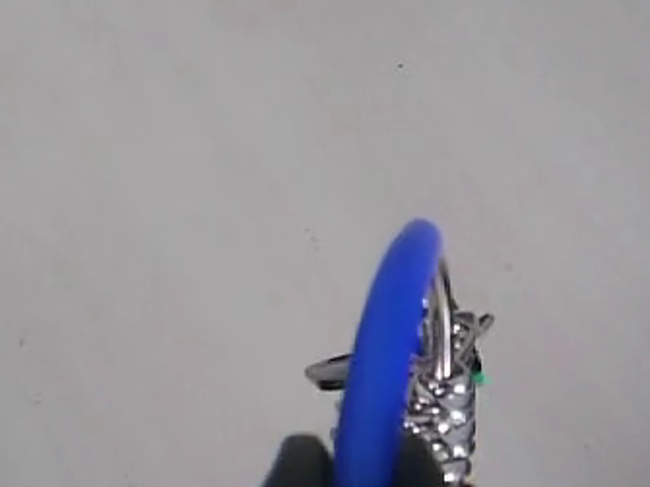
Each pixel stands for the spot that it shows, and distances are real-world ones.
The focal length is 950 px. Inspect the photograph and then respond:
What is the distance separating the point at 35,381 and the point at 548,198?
0.812 ft

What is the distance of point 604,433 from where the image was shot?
418 mm

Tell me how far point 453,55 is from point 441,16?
22 millimetres

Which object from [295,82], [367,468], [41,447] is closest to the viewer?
[367,468]

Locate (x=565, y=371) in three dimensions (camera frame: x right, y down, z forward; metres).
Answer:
(0.108, 0.058, 0.426)

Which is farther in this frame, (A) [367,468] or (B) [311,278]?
(B) [311,278]

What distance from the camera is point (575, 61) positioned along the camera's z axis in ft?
1.522

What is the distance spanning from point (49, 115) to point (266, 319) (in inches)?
5.70

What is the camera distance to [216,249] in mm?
445

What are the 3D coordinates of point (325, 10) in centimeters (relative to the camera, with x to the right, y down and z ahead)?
(0.0, -11.5, 47.5)

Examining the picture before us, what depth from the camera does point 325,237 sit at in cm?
44.5

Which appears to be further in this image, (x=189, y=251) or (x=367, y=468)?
(x=189, y=251)

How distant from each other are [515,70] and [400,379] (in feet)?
1.237

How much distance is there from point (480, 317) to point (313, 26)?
16.5 centimetres

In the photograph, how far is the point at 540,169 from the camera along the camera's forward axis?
0.450m

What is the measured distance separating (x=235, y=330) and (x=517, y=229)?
0.454 ft

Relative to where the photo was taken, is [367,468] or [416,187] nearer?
[367,468]

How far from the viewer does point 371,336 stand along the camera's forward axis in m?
0.112

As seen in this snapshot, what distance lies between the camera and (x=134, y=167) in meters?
0.456

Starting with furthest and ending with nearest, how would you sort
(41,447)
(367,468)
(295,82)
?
(295,82) → (41,447) → (367,468)

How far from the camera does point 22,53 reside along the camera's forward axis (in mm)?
473

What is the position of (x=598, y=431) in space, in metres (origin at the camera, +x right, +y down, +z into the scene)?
(0.121, 0.083, 0.419)

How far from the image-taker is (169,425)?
424 millimetres
